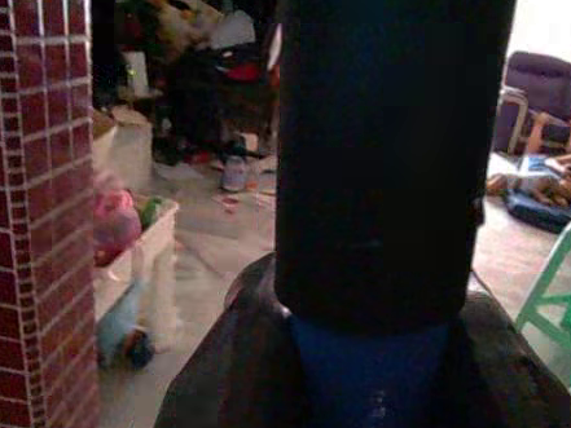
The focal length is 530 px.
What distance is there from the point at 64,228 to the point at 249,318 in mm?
680

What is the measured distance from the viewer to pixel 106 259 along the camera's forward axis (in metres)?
0.985

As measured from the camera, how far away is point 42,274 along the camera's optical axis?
0.649 m

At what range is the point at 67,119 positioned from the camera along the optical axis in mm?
659

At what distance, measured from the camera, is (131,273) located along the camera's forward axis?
105.9 cm

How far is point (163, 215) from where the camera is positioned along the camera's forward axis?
120.0cm

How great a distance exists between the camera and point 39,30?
0.574 metres

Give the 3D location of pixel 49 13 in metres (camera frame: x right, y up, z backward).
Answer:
(-0.252, 0.214, -0.588)

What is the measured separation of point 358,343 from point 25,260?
25.19 inches

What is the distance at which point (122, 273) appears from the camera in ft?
3.317

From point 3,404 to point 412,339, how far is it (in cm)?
77.7

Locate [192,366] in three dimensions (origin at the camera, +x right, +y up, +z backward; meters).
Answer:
(-0.012, -0.019, -0.067)

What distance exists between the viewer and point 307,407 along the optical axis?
6.8 centimetres

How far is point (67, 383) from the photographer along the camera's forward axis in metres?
0.763

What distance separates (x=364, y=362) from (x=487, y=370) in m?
0.015

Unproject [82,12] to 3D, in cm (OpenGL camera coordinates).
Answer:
(-24.3, 24.1, -65.6)

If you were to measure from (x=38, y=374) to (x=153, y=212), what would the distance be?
54.4 centimetres
